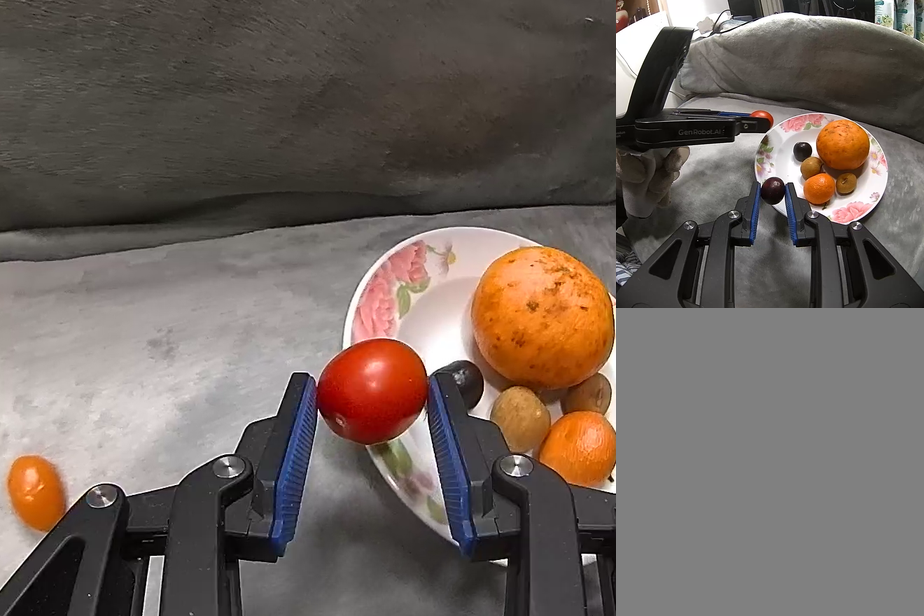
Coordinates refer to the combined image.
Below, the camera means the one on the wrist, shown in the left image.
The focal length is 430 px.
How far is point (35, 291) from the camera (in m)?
0.167
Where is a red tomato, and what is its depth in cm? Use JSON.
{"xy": [373, 390], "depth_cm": 11.0}
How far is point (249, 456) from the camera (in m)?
0.083
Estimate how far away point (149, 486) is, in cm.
13.3
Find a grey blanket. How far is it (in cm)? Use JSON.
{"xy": [135, 368], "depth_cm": 16.3}
